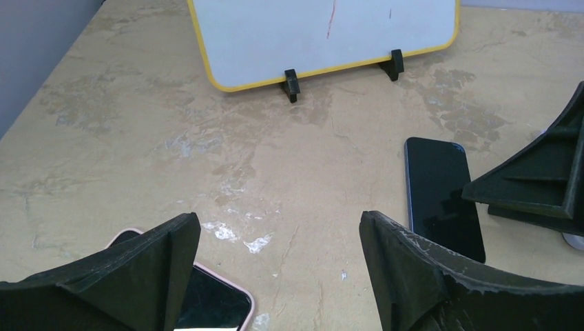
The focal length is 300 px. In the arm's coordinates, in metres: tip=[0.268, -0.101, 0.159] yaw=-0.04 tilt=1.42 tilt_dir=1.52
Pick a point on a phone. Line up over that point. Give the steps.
Phone: at (443, 214)
Where the gripper would land: (283, 284)
Gap right in the picture ≈ 0.161 m
Gap up in the picture ≈ 0.067 m
Picture right, in the arm's axes = (cos(yaw), sin(yaw)) = (cos(-0.04), sin(-0.04)) = (0.999, -0.040)
Picture up, in the arm's axes = (-sin(yaw), cos(yaw)) = (0.040, 0.999)
Move = gap right × picture right + gap up × picture up = 0.161 × (0.999, -0.040) + 0.067 × (0.040, 0.999) = (0.164, 0.060) m
Goal = tip + move = (0.268, -0.101) + (0.164, 0.060) = (0.432, -0.041) m
Length of the move = √(0.164² + 0.060²) = 0.175 m
Already lined up (within 0.02 m)? 0.175 ≥ 0.02, so no
